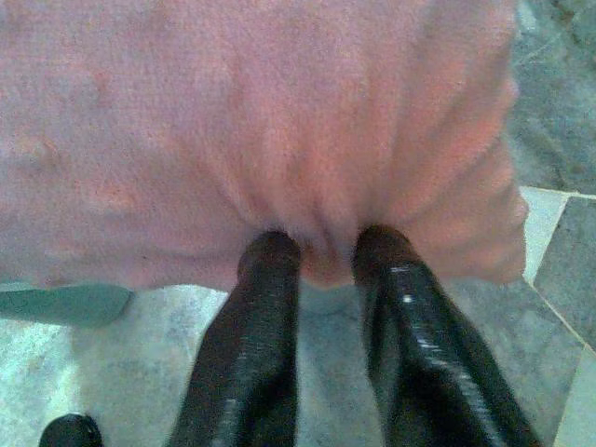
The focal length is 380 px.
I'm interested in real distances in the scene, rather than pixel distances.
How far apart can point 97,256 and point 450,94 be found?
100mm

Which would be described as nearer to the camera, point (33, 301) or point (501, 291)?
point (33, 301)

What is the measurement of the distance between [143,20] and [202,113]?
1.9 centimetres

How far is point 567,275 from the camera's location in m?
0.46

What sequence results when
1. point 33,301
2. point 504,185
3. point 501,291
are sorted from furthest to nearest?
point 501,291
point 33,301
point 504,185

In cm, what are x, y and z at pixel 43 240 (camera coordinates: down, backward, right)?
(0.5, -9.7, -6.8)

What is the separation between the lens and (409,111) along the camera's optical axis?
0.09 meters

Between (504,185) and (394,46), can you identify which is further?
(504,185)

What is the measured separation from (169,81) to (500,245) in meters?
0.12

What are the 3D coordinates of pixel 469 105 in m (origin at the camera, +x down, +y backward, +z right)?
(-0.029, -0.097, 0.042)

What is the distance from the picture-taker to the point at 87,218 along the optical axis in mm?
91

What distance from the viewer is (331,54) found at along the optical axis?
2.95 inches

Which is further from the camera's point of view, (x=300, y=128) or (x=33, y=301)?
(x=33, y=301)

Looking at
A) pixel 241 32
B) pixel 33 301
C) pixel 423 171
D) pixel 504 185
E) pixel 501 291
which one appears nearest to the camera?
pixel 241 32

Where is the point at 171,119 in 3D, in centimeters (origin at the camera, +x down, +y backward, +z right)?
(-2.0, -7.7, -2.7)

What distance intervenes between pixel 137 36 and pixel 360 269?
0.06 meters

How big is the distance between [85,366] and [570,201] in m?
0.67

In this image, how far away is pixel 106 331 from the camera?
0.51 metres

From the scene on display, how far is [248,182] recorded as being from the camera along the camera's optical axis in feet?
0.28

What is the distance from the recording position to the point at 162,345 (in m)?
0.50

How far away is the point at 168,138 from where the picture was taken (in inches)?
3.09

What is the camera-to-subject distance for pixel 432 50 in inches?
3.30

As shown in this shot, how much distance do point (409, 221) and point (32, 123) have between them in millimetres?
91
